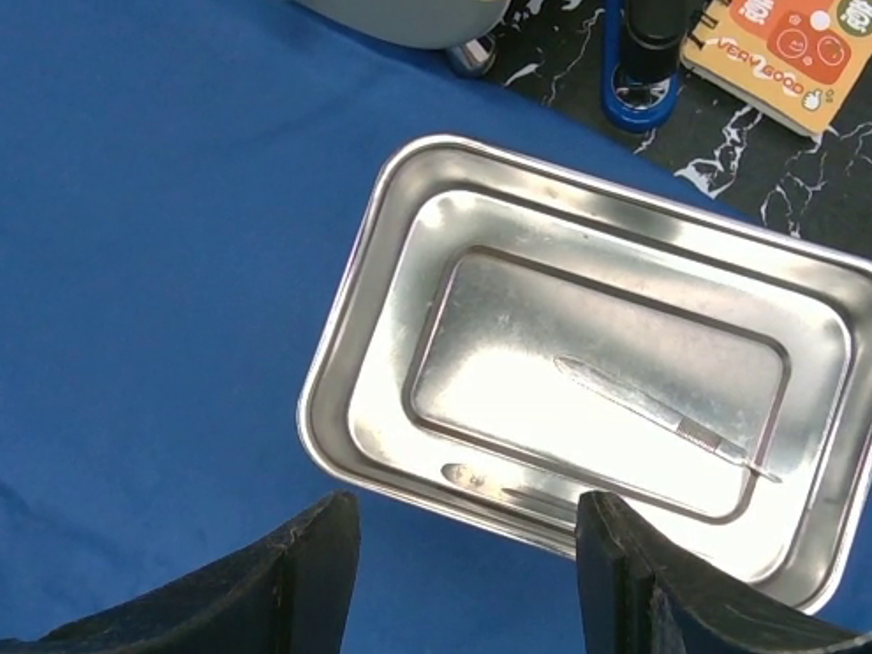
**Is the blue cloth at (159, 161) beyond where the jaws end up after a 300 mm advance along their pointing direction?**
no

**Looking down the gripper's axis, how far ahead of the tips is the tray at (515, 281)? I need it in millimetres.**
190 mm

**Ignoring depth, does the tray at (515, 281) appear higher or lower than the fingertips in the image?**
higher

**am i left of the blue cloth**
no

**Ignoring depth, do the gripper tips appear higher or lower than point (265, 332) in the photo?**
lower

